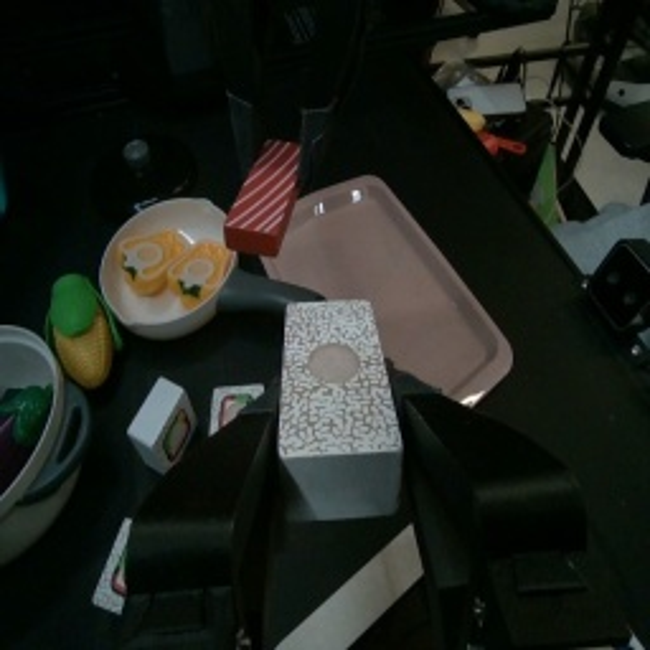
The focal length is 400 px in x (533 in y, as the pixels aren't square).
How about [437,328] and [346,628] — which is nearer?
[346,628]

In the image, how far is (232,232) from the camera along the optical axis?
0.141m

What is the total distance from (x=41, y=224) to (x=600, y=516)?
1.767ft

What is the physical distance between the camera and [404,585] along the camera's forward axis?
24.0cm

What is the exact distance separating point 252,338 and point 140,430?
0.112m

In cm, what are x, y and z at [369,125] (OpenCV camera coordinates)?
(5.4, -19.0, 49.6)

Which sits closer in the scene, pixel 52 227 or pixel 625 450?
pixel 625 450

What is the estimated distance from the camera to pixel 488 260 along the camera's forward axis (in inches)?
15.18

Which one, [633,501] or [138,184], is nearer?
[633,501]

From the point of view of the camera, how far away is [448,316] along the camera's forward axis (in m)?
0.349

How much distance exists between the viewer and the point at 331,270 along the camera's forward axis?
38.0 centimetres

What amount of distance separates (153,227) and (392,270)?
0.232 meters

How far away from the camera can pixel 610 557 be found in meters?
0.255

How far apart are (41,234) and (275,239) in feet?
1.278

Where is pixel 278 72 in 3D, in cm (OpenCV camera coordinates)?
(-6.6, -26.1, 53.9)

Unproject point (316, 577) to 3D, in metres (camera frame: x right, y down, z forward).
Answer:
(-0.007, 0.120, 0.253)

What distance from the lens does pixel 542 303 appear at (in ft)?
1.170

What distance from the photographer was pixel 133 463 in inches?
11.44

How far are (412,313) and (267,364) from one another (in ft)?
0.430

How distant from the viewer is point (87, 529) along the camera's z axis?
0.874 ft

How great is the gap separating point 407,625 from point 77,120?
0.568m
